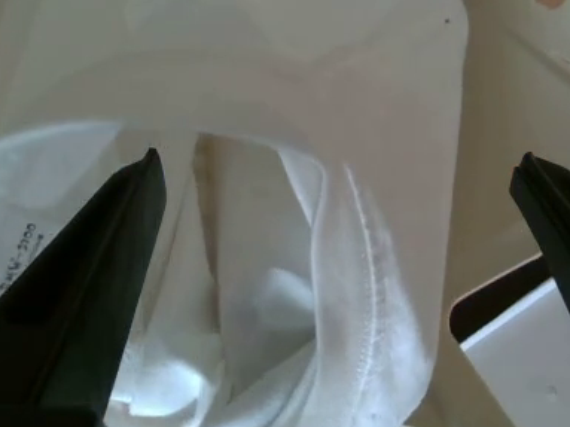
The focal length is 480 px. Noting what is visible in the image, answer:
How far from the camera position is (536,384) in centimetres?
62.2

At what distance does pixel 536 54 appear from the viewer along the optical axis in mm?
284

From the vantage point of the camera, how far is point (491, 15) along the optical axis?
311 mm

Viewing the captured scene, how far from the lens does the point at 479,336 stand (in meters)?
0.697

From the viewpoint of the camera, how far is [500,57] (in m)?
0.294

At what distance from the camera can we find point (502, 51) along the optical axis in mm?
296

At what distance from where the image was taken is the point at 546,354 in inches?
24.91

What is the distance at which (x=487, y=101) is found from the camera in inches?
11.24

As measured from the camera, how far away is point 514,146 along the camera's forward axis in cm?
26.7
